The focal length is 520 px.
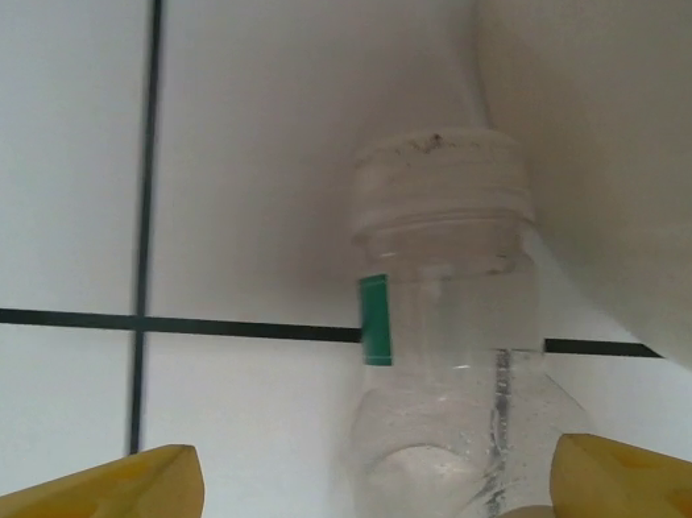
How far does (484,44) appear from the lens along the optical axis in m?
0.136

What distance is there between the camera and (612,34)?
0.074 m

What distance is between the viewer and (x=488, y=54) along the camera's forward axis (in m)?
0.133

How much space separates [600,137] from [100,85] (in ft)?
0.399

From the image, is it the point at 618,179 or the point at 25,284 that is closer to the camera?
the point at 618,179

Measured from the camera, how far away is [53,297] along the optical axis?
0.456ft

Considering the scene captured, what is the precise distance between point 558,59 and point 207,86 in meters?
0.088

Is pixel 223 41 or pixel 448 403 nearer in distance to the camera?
pixel 448 403

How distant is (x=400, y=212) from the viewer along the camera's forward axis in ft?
0.378

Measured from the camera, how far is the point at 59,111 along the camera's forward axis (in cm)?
13.9

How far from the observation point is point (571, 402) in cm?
13.9

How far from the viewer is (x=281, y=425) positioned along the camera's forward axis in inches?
5.53

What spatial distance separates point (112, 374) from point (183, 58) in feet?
0.282

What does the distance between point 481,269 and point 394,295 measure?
21mm

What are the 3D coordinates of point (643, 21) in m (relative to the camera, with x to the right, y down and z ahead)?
(0.038, -0.030, 0.066)

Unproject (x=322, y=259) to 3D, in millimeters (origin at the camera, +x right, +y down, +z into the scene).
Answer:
(-6, 0, 141)
